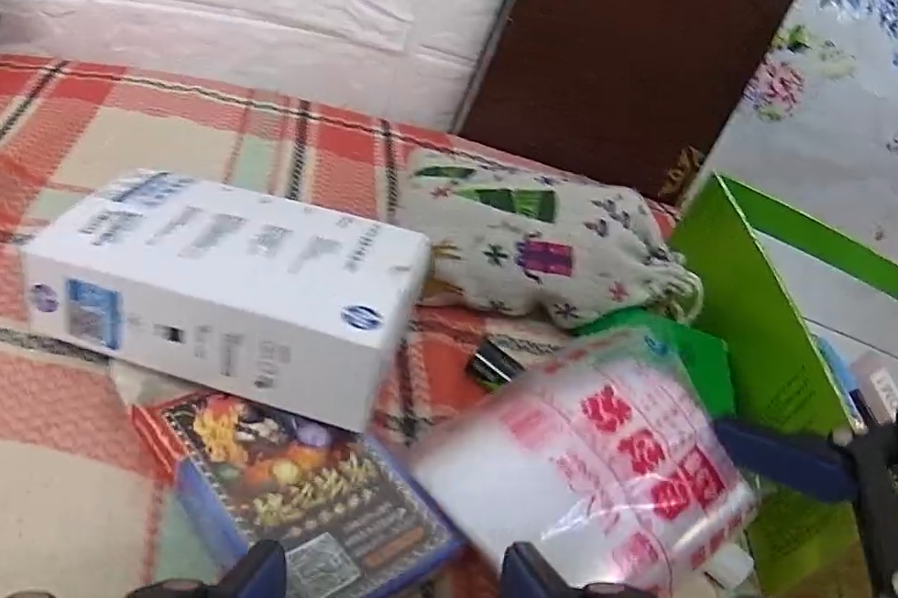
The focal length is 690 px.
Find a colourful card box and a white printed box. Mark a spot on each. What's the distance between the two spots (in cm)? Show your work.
Colourful card box: at (318, 512), depth ≈ 17.8 cm
White printed box: at (225, 302), depth ≈ 17.1 cm
Difference in the image plane ≈ 5.9 cm
Depth difference = 17.8 - 17.1 = 0.7 cm
Straight-line distance = sqrt(difference in the image plane^2 + depth difference^2) = sqrt(5.9^2 + 0.7^2) = 5.9 cm
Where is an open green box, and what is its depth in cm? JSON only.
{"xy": [869, 320], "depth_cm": 37.5}
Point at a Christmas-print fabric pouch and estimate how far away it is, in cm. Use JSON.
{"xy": [528, 248], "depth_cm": 25.4}
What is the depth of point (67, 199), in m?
0.25
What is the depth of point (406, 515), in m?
0.18
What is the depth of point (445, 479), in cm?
19.6
